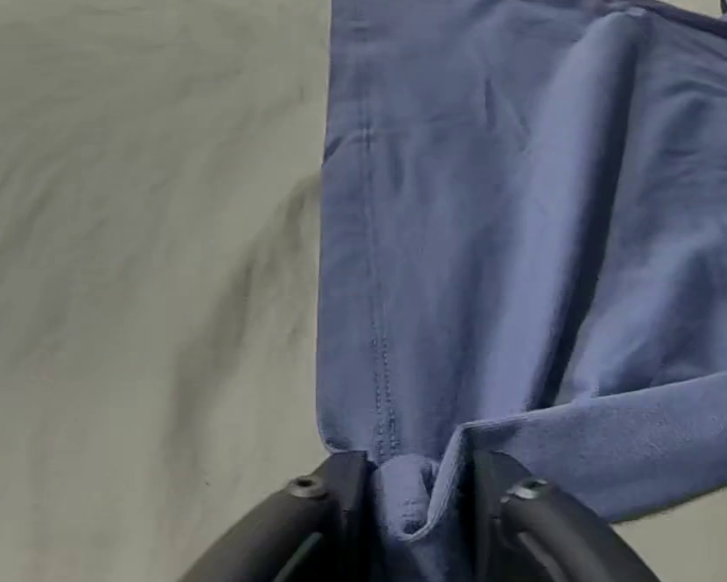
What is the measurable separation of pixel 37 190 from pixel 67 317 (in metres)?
0.079

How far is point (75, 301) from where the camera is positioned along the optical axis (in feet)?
0.508

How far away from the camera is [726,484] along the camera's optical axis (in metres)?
0.121

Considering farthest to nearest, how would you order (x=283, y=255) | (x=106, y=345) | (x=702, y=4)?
1. (x=702, y=4)
2. (x=283, y=255)
3. (x=106, y=345)

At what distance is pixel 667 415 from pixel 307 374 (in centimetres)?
10.9

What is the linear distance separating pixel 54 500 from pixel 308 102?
0.197 meters

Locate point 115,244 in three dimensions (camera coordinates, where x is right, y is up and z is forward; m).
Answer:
(-0.093, 0.015, 0.171)

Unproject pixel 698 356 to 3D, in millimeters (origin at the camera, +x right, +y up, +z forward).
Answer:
(117, -26, 149)

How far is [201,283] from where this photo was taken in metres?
0.161

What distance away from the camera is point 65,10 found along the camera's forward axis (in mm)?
335

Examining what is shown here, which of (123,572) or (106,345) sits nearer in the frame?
(123,572)

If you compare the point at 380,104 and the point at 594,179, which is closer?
the point at 594,179

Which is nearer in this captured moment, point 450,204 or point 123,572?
point 123,572

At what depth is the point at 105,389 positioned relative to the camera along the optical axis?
0.448 ft

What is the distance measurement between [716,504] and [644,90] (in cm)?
24.0

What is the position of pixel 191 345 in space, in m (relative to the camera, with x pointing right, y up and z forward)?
(-0.053, -0.017, 0.148)

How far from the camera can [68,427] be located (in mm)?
128

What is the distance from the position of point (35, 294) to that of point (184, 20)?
238mm

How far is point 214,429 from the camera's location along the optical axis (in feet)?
0.442

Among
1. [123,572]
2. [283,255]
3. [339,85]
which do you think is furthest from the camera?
[339,85]

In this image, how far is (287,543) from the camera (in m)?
0.075

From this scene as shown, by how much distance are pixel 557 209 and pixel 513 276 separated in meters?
0.040

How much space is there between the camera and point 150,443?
12.8 centimetres
